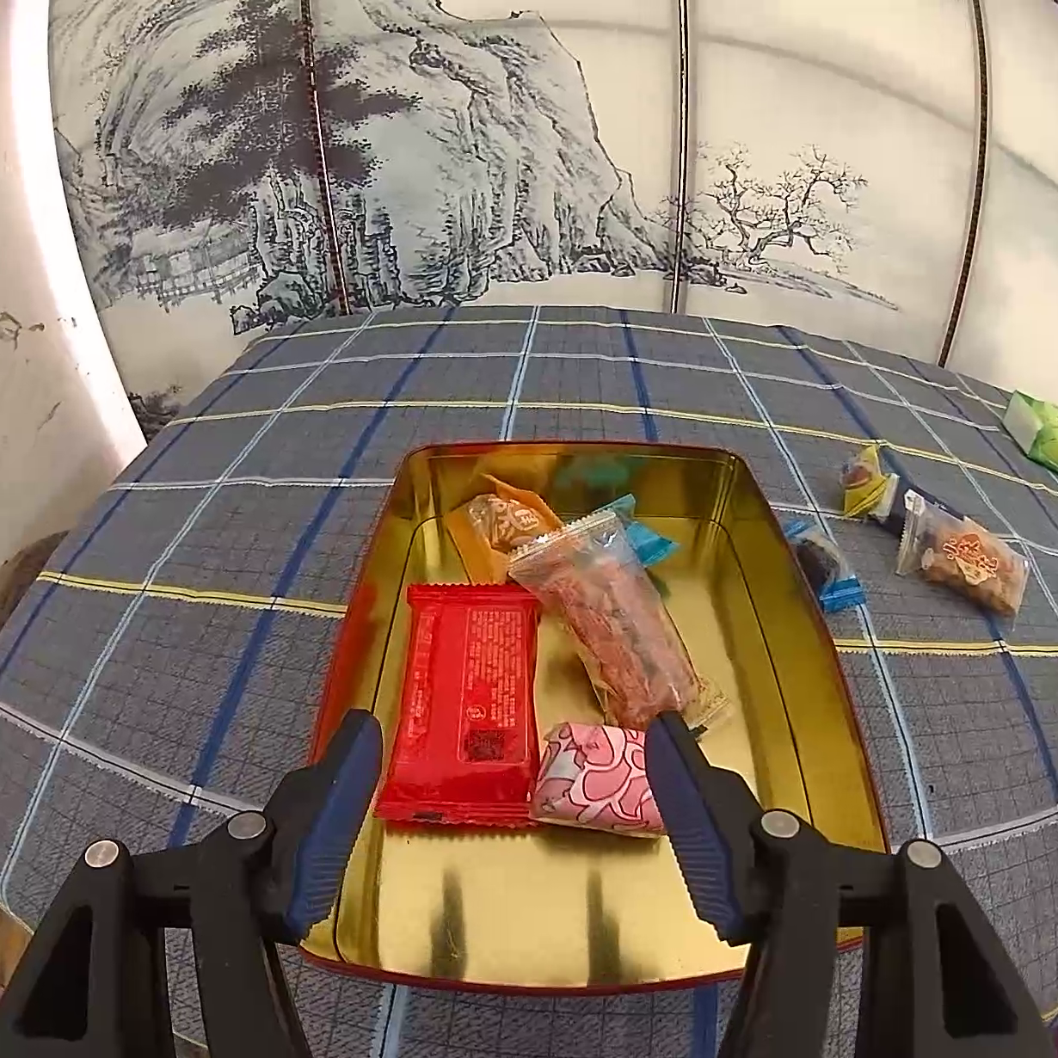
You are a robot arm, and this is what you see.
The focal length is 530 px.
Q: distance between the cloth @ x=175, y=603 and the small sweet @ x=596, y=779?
approx. 24.9 cm
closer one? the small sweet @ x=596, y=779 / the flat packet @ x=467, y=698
the small sweet
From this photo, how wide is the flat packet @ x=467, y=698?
approx. 5.1 cm
